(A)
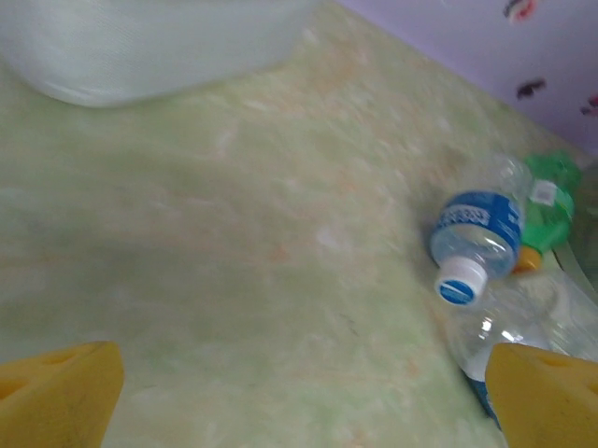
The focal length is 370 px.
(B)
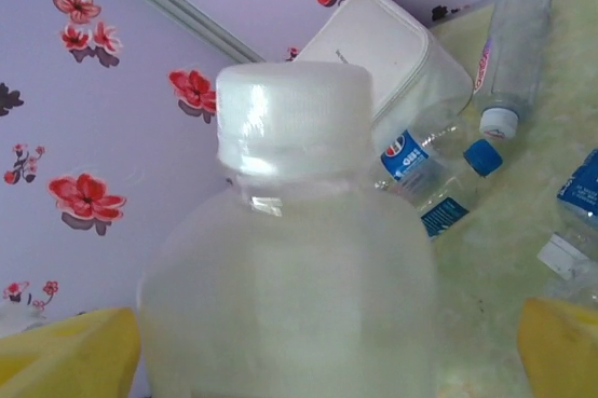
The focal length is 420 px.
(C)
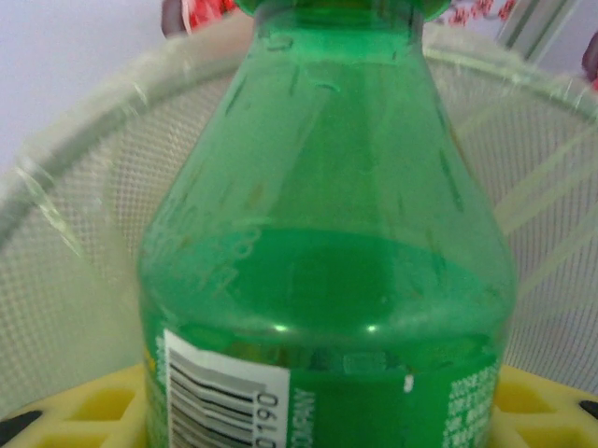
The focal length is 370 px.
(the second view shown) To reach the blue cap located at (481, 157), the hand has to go right.
